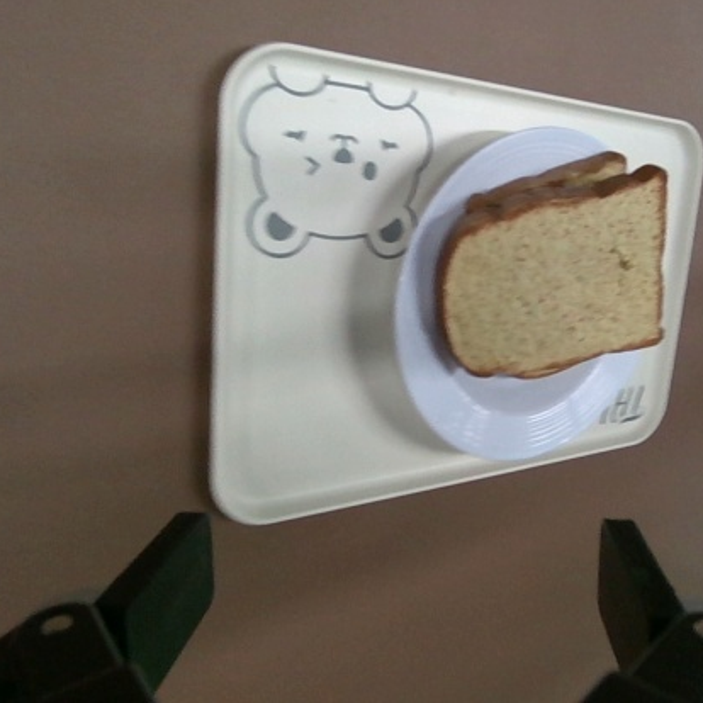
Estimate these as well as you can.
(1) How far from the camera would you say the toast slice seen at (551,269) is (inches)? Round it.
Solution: 15in
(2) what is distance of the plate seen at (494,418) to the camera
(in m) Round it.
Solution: 0.45m
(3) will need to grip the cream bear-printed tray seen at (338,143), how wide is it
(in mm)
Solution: 269mm
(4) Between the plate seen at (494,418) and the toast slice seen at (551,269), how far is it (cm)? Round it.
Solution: 12cm
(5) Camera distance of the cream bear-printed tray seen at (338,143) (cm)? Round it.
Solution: 37cm
